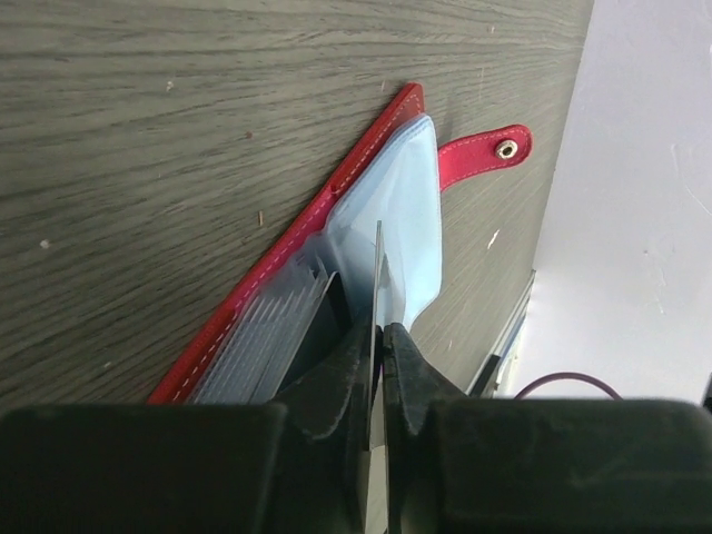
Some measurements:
The z-distance from the camera to the surface at (622, 267) is 61 cm.
The surface at (393, 97) is at a depth of 16 cm.
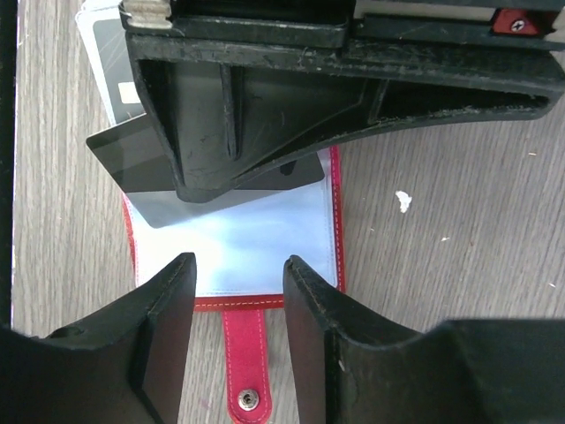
The z-distance from the camera to the surface at (449, 132) is 18 cm.
The surface at (183, 360) is at a depth of 12 cm.
